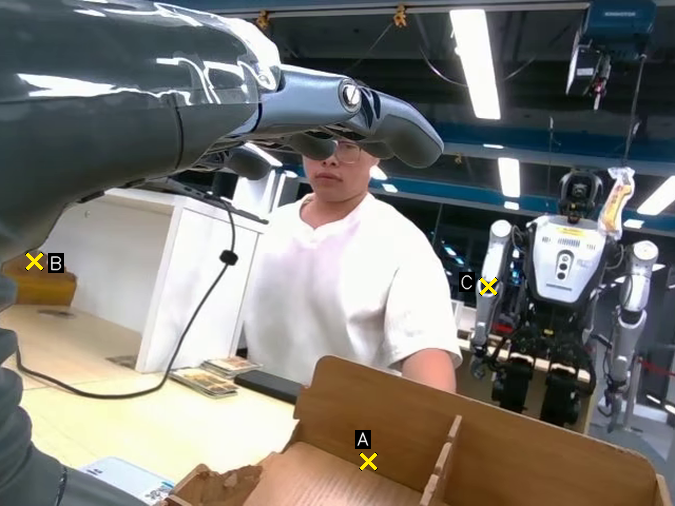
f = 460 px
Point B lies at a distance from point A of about 33.3 inches.
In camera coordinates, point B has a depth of 33.6 inches.
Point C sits 82.9 inches from the camera.
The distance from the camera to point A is 10.8 inches.
